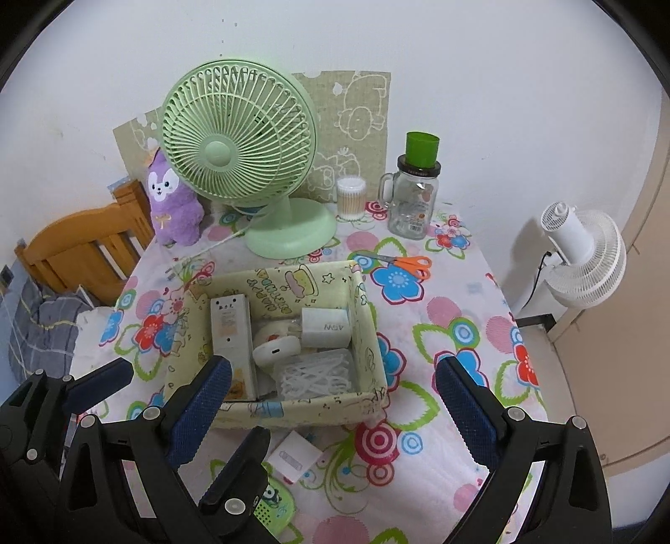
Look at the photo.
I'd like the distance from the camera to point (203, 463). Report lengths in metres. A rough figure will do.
about 0.22 metres
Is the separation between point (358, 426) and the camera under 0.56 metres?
yes
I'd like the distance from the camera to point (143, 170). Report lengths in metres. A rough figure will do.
about 0.44 metres
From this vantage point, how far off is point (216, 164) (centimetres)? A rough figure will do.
about 26 centimetres
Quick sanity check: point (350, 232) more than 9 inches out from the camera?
yes
